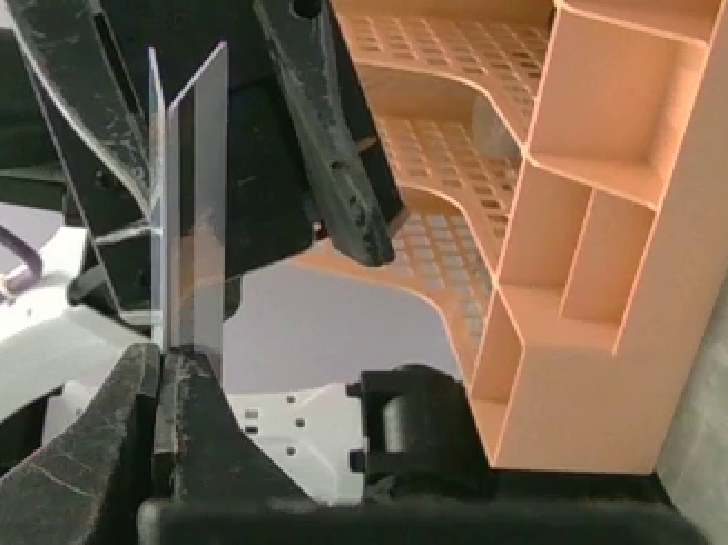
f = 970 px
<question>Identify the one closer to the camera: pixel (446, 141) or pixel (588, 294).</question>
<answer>pixel (588, 294)</answer>
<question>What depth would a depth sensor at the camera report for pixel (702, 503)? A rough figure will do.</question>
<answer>20 in</answer>
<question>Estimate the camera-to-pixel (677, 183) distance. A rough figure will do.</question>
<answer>19 in</answer>
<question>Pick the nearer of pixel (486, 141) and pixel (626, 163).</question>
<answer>pixel (626, 163)</answer>
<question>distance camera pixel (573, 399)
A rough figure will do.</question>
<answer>21 in</answer>
